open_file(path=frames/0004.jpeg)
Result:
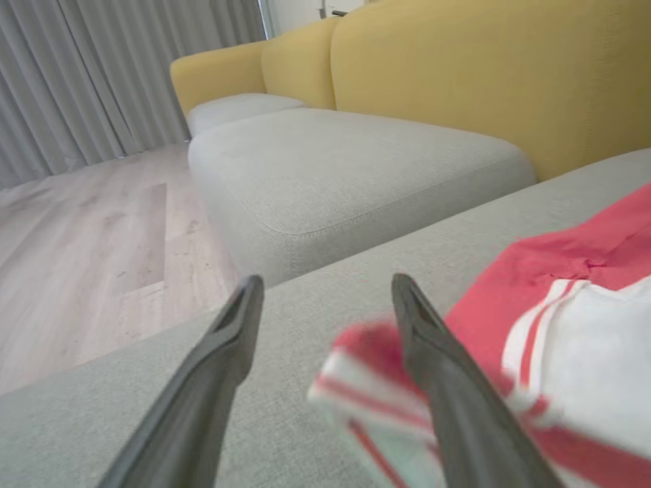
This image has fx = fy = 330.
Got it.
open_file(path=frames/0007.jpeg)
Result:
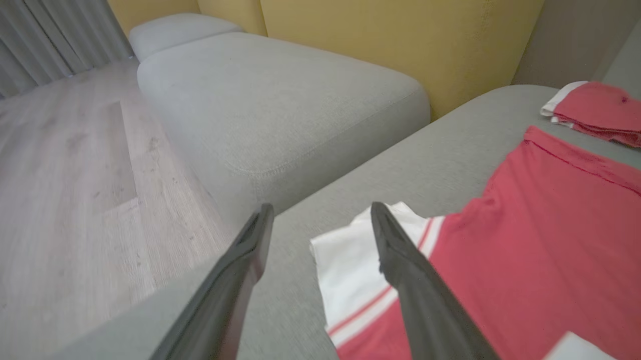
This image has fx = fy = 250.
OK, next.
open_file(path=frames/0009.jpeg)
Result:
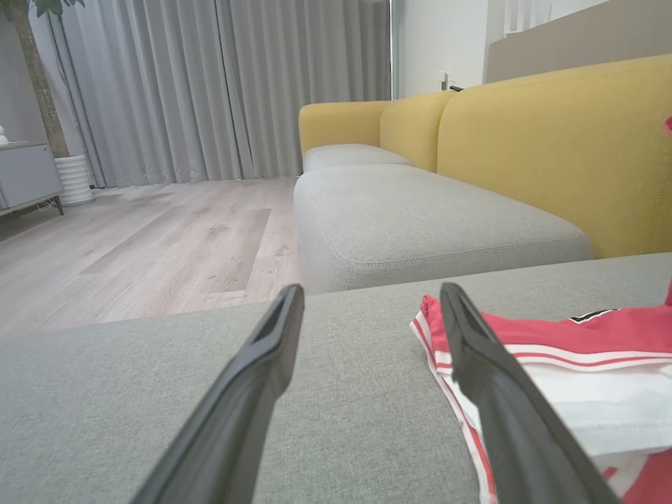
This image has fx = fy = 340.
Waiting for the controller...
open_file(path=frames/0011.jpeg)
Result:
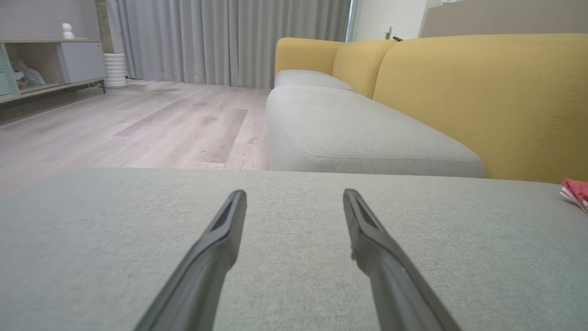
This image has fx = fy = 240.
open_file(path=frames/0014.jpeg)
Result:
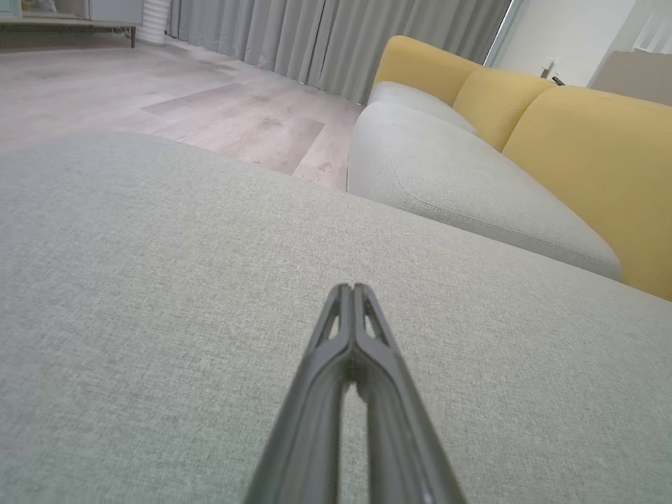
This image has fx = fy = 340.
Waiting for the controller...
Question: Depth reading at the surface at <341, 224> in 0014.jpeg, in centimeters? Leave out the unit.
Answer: 33.2

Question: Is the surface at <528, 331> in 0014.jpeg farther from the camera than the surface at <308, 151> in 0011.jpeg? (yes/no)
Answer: No.

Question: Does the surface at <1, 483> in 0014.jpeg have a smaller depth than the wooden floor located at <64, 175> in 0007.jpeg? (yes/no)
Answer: Yes.

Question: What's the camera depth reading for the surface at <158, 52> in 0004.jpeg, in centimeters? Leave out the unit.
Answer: 282.0

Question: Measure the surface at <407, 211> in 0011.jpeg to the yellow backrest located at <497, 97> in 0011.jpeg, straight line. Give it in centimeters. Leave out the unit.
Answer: 64.1

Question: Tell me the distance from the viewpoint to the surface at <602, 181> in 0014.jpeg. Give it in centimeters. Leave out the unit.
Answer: 88.7

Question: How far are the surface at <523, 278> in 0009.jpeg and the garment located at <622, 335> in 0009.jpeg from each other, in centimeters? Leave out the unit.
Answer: 16.4

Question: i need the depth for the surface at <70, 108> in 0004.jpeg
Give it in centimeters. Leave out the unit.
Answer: 273.1

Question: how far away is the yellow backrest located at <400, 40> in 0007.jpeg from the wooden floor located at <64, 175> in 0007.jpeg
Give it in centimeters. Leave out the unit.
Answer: 147.8

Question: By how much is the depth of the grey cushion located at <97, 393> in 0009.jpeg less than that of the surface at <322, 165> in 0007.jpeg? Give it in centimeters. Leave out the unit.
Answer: 20.0

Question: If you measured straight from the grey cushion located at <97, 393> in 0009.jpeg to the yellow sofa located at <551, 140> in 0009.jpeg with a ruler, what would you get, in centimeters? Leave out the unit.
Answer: 97.2

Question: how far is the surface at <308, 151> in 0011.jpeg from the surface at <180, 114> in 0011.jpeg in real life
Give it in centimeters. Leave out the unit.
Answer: 166.8

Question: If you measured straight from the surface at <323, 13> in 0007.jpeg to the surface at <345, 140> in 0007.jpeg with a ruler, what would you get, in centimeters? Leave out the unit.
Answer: 65.1

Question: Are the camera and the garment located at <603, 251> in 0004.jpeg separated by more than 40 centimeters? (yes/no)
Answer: No.

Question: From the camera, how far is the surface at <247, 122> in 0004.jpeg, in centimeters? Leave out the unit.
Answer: 114.6

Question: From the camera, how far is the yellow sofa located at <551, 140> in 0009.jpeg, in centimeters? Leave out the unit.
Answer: 80.1

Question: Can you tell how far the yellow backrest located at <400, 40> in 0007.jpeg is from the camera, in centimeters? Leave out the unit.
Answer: 66.4

